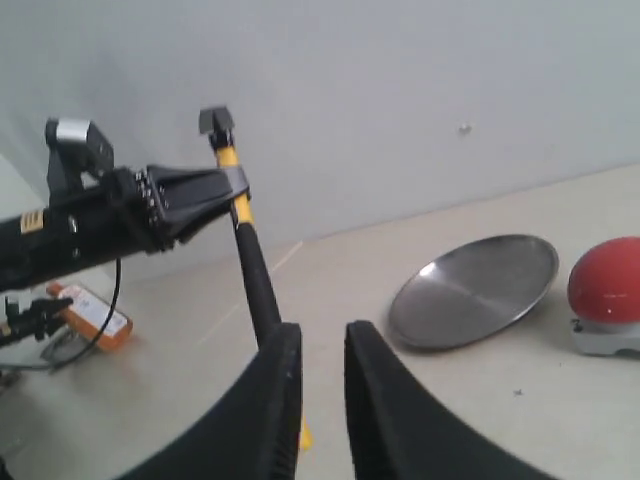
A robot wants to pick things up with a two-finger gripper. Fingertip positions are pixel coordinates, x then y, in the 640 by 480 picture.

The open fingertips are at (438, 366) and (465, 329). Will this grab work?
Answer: Yes

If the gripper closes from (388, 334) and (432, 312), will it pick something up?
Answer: Yes

